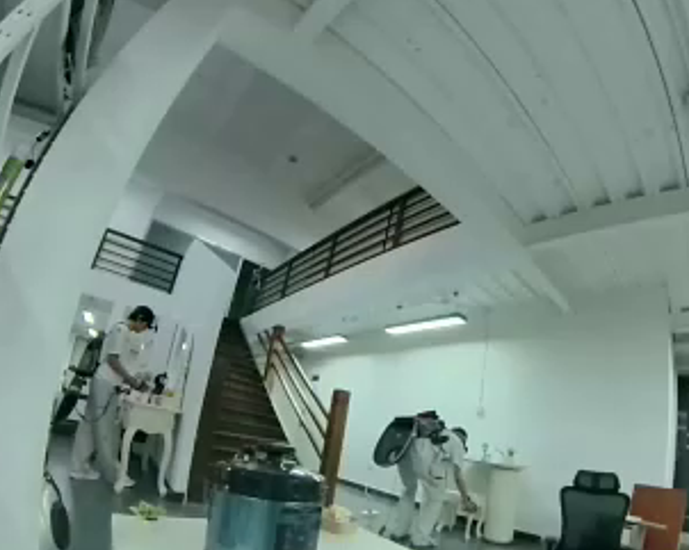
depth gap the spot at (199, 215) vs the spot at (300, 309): 260 centimetres
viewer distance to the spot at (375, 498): 370 centimetres
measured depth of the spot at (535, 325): 340 centimetres
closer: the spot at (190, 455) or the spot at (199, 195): the spot at (190, 455)
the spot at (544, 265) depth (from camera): 274 centimetres
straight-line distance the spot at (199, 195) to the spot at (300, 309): 360 centimetres
